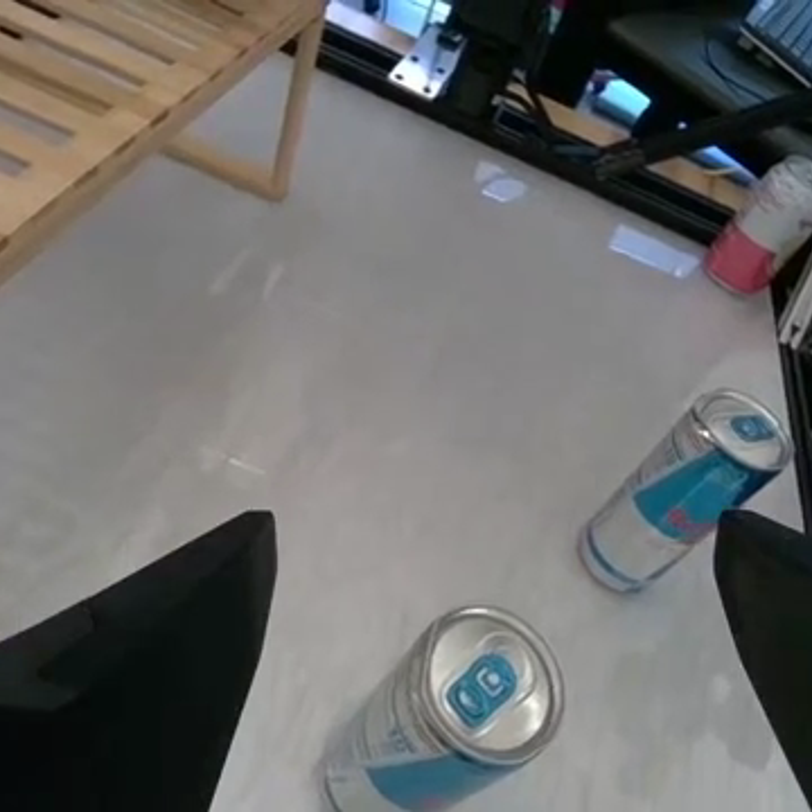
<question>how much further forward from fingertips to the blue-and-silver can at <722, 452>
Measure in millimetres. Digits only.</question>
<answer>224</answer>
<question>Relative to where the hand is now, is the blue-and-silver can at <722, 452> left or right?</question>
<answer>right</answer>
